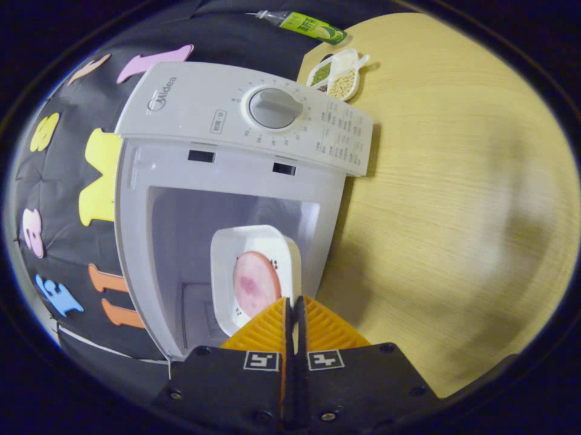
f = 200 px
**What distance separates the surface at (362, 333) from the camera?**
Roughly 7.1 in

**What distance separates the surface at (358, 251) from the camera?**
Roughly 8.2 in

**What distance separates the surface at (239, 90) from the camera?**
Roughly 4.3 in

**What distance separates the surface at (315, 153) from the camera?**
Roughly 5.9 in

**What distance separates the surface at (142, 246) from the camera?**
Roughly 5.1 in

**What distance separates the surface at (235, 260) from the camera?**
Roughly 8.8 in

